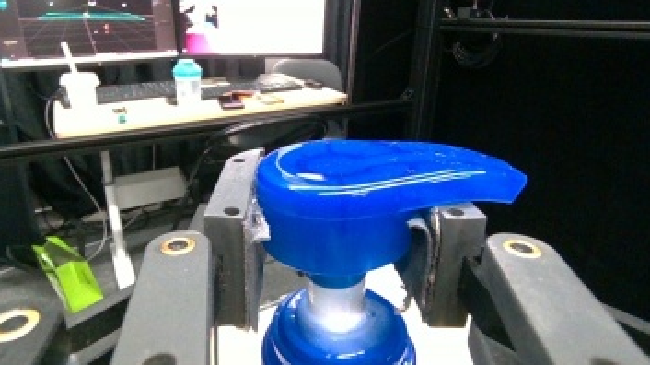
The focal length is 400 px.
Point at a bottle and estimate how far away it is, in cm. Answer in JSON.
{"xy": [186, 72], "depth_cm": 124.2}
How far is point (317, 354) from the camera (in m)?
0.09
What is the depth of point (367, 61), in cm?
142.4
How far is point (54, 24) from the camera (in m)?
1.31
